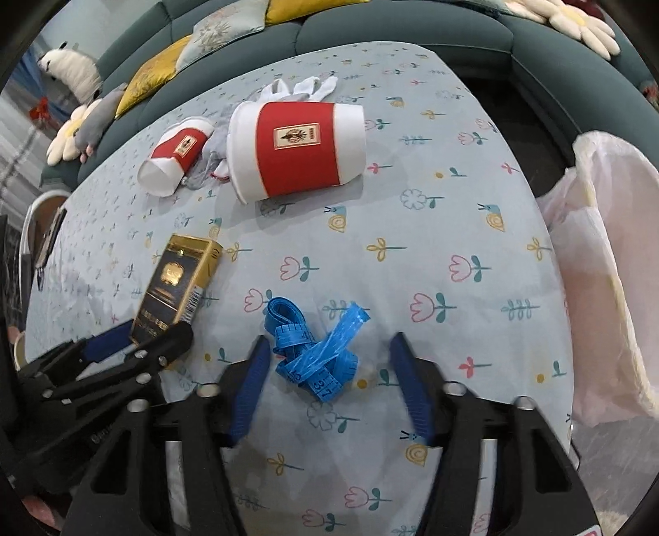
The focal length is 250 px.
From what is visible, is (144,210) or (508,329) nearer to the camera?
(508,329)

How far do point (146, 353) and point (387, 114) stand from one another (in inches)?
9.29

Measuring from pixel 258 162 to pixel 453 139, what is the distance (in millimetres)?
138

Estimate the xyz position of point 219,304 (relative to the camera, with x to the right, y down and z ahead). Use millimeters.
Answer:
(-72, 18, 155)

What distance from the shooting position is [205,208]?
0.193 meters

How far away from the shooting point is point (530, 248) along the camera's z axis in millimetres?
114

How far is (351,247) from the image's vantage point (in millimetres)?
145

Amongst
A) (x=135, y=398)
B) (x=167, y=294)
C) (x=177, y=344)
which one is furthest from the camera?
(x=167, y=294)

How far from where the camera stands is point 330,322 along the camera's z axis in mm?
132

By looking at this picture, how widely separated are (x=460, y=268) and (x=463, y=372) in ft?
0.176

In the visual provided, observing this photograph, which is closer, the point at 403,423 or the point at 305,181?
the point at 403,423

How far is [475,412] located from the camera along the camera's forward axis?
0.063 meters

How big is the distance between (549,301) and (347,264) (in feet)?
0.391

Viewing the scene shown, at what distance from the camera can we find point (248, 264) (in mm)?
159

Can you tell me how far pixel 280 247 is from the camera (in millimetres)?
157

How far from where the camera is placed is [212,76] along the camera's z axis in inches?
22.48

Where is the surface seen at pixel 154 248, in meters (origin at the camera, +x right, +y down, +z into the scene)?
(-0.166, -0.027, 0.198)
